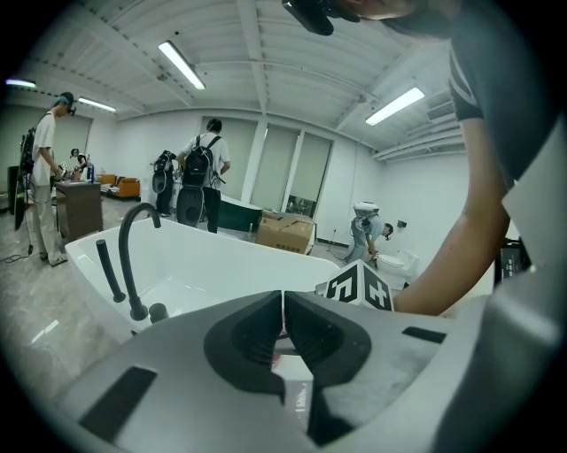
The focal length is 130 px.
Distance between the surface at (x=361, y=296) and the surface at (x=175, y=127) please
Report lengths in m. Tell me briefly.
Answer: Estimated: 4.85 metres.
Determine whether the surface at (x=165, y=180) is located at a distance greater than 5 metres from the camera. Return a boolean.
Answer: false
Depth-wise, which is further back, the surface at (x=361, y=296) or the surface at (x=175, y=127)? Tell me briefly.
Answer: The surface at (x=175, y=127) is the farther one.
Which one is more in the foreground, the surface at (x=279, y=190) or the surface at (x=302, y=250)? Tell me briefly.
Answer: It looks like the surface at (x=302, y=250) is nearer.
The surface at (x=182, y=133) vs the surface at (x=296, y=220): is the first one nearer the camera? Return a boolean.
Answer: false
